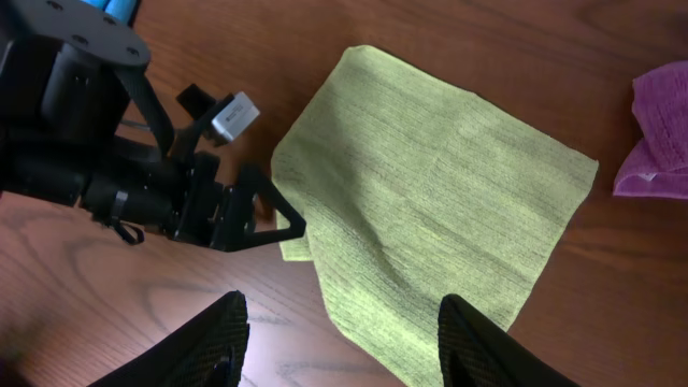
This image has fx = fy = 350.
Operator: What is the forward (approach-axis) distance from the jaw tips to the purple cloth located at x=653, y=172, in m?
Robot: Approx. 0.238m
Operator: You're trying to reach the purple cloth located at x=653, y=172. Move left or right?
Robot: Right
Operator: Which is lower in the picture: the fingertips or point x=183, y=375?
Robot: Point x=183, y=375
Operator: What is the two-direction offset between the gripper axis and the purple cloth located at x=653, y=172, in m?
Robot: Right by 0.296m, down by 0.049m
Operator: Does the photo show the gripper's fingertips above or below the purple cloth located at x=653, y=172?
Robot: Below
